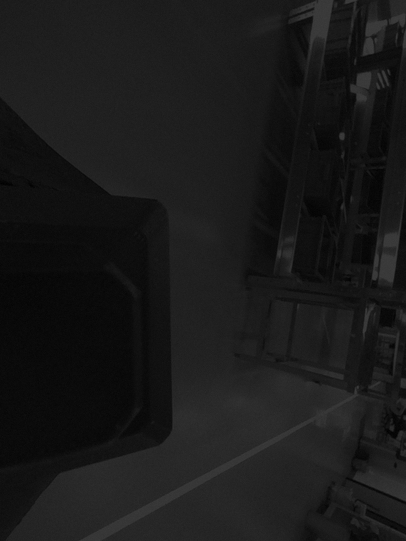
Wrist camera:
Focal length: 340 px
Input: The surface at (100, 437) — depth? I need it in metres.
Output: 0.06 meters
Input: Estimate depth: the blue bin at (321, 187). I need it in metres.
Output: 2.08 meters
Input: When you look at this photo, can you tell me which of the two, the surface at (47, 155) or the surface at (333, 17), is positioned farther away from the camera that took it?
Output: The surface at (333, 17)
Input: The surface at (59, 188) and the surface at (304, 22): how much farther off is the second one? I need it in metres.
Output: 2.39 meters
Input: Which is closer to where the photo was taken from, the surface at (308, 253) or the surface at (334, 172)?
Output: The surface at (308, 253)
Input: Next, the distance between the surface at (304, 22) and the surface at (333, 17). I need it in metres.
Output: 0.34 meters
